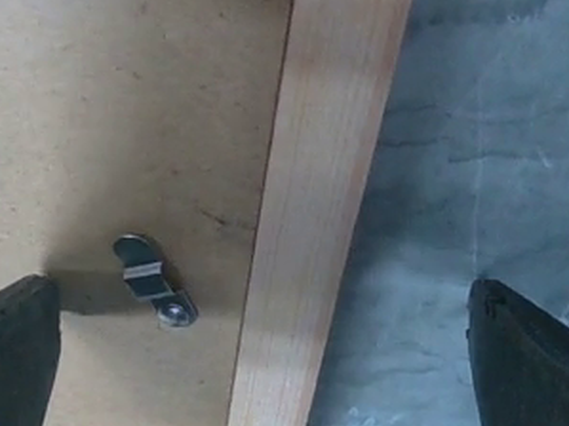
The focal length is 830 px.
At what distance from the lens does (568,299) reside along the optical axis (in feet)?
0.490

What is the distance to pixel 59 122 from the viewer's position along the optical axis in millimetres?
140

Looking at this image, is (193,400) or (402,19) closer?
(402,19)

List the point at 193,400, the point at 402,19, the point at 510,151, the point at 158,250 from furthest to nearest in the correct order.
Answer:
the point at 193,400
the point at 158,250
the point at 510,151
the point at 402,19

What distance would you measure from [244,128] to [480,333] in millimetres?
52

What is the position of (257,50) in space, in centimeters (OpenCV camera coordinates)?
(-0.4, -2.5, 12.6)

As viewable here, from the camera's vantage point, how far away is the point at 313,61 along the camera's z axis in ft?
0.378

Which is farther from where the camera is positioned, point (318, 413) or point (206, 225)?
point (318, 413)

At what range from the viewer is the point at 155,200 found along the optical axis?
14.7 cm

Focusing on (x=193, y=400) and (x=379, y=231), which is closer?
(x=379, y=231)

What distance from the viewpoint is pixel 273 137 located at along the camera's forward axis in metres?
0.125

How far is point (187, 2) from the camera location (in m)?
0.123

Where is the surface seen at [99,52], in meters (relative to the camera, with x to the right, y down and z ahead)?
(-0.029, -0.026, 0.131)

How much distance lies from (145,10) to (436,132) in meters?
0.050

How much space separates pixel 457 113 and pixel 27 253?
8.5 centimetres

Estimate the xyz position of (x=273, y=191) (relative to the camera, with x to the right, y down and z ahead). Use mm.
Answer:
(-2, -3, 129)

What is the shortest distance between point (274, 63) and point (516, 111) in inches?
1.51

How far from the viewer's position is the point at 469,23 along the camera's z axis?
12.1 centimetres

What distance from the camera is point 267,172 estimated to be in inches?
5.00

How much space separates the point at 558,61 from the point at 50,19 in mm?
78

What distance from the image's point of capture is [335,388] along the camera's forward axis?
17.3cm

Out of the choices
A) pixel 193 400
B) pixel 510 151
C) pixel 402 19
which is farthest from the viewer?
pixel 193 400

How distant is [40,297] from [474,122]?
77 millimetres
